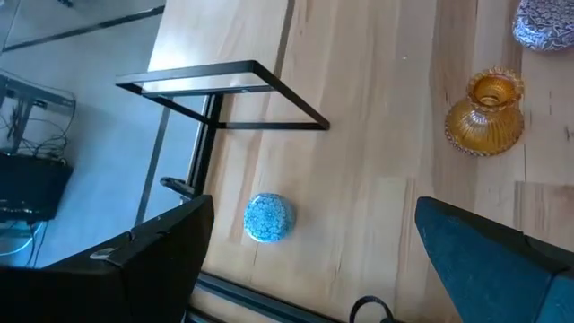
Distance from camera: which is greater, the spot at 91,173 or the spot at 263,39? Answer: The spot at 91,173.
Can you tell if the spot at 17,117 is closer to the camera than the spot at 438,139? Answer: Nope.
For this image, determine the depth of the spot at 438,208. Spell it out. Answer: Four inches.
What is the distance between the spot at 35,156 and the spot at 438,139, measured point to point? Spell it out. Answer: One hundred ten inches.
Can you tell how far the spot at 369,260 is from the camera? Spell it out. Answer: Thirteen inches.
